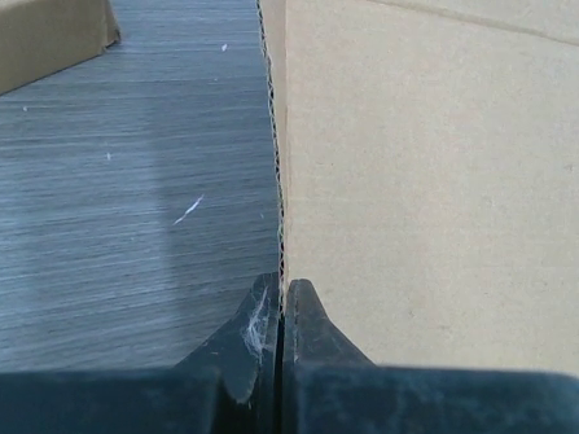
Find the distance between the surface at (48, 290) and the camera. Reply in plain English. Its depth is about 252 millimeters.
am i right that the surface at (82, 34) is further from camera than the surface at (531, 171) Yes
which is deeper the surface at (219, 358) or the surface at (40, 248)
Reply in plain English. Farther: the surface at (40, 248)
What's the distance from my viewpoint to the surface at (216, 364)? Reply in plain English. The surface at (216, 364) sits about 84 millimeters away.
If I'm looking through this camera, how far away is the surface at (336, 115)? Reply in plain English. 196 millimeters or so.
